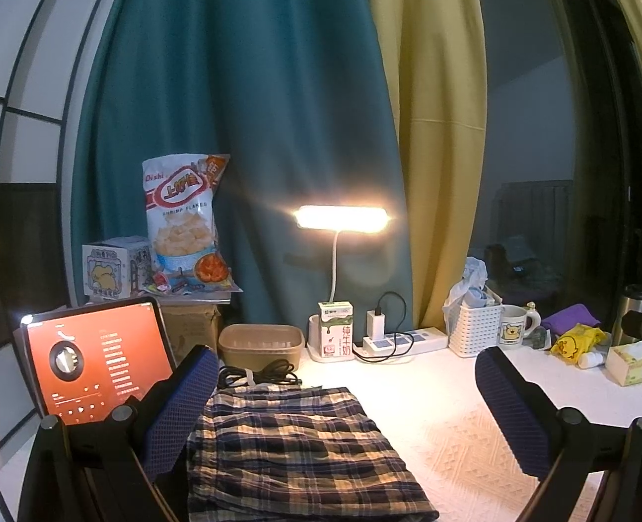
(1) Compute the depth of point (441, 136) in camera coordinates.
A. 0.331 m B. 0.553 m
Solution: B.
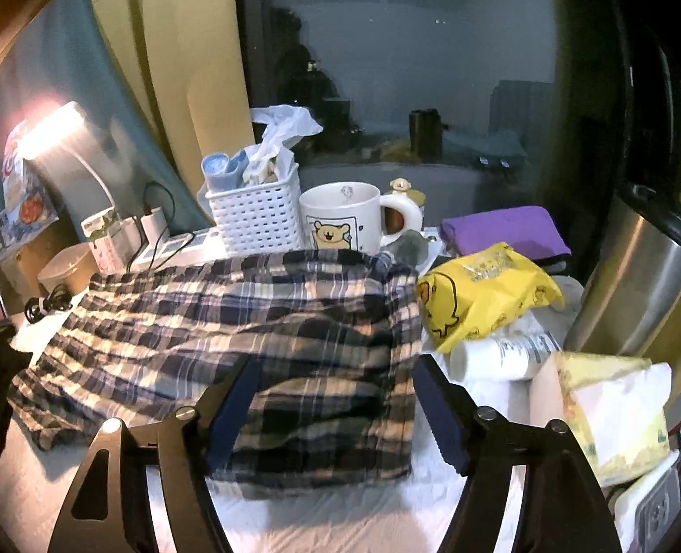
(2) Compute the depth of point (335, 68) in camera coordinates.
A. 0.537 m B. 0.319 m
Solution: B.
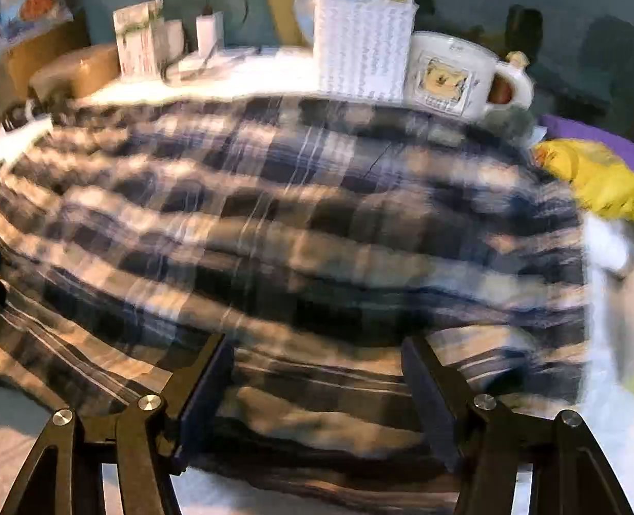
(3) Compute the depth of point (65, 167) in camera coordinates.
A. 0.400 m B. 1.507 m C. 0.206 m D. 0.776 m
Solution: C.
